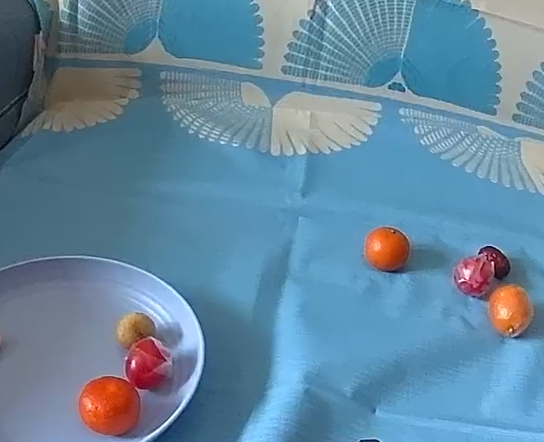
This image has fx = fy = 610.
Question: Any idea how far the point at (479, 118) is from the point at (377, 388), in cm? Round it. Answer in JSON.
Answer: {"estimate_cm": 47}

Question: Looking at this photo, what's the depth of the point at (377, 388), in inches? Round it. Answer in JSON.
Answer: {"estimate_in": 16}

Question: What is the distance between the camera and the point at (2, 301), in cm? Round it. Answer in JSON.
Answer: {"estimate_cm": 42}

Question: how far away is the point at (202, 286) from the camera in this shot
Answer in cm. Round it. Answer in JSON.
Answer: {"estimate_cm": 48}

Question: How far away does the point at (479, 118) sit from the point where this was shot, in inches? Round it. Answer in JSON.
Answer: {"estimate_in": 30}

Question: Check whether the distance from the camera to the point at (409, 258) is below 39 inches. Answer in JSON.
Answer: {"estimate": true}

